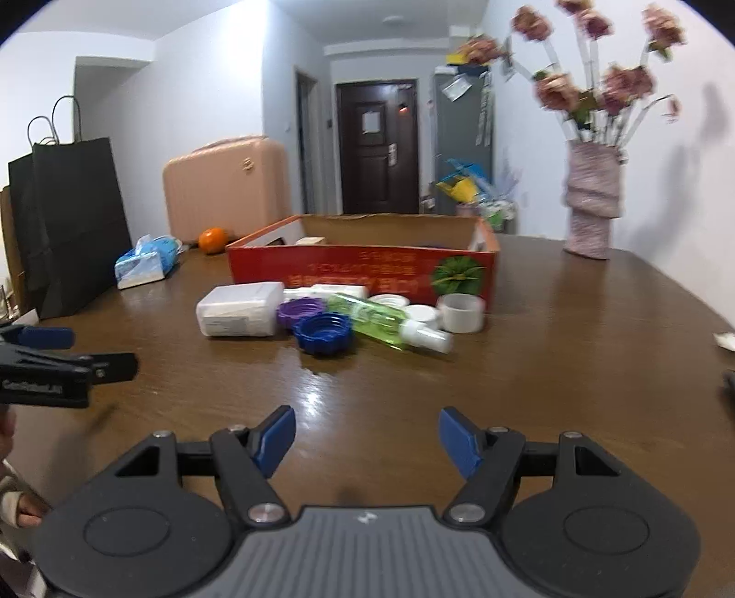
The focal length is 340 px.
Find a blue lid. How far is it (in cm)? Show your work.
Position in the image: (325, 333)
Opposite edges: (297, 342), (351, 326)
Size in the image = √((351 − 297)² + (342 − 326)²) = 56 px
True size ≈ 5.0 cm
Depth = focal length × true size / size in the image = 340 × 5.0 / 56 = 30.4 cm
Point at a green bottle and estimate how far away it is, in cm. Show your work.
Position in the image: (376, 320)
Opposite edges: (382, 341), (395, 308)
Size in the image = √((395 − 382)² + (341 − 308)²) = 35 px
True size ≈ 3.2 cm
Depth = focal length × true size / size in the image = 340 × 3.2 / 35 = 31.1 cm
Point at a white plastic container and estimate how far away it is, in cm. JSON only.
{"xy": [235, 310], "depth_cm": 32.0}
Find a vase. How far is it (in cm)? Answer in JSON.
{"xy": [593, 181], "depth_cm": 50.1}
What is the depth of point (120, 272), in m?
0.501
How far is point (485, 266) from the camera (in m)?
0.341
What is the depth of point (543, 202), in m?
1.434
